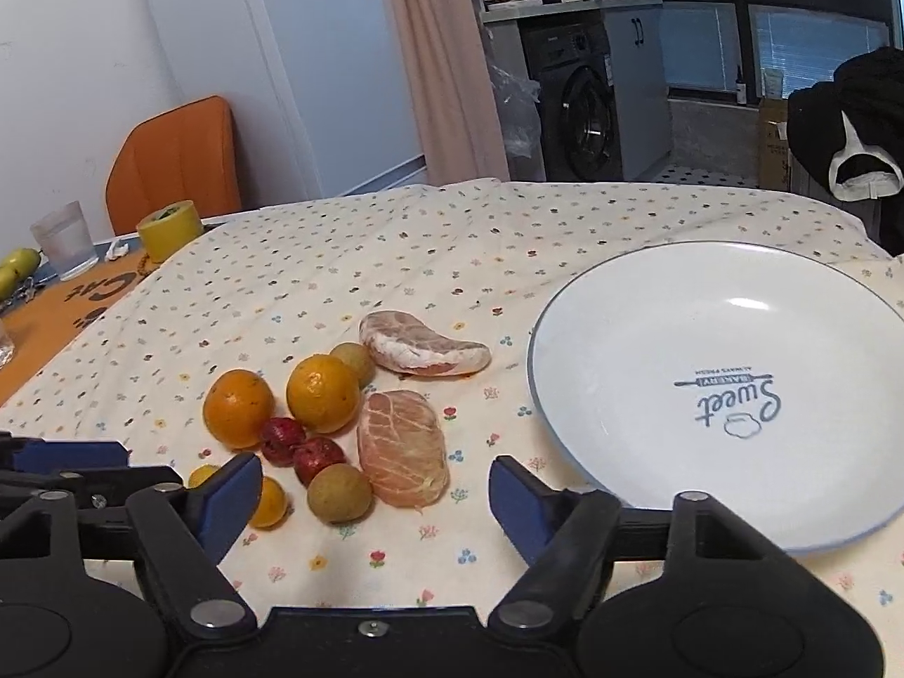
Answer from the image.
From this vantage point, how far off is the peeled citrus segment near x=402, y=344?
28.9 centimetres
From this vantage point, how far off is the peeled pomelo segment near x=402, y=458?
22.4 centimetres
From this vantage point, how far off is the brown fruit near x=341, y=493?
21.1 centimetres
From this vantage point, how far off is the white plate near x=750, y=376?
21.3 centimetres
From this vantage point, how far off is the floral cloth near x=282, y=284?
44.1 centimetres
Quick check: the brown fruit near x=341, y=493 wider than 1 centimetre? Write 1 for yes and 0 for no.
1
